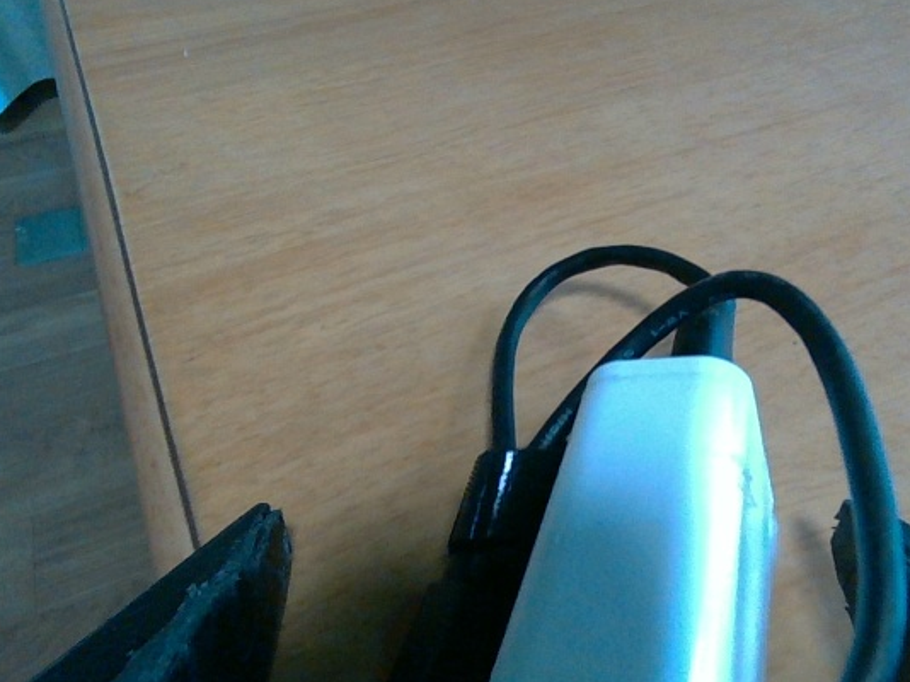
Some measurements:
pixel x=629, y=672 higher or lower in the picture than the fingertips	Lower.
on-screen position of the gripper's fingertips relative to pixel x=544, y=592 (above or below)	Above.
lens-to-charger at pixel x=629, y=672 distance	7 centimeters.
